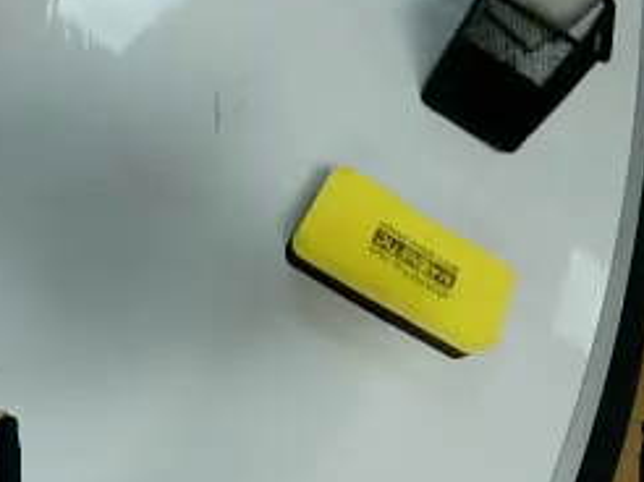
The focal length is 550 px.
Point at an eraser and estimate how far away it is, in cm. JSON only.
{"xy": [401, 263], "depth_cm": 26.6}
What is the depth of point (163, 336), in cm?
22.8
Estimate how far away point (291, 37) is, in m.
0.33
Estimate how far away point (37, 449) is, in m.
0.19
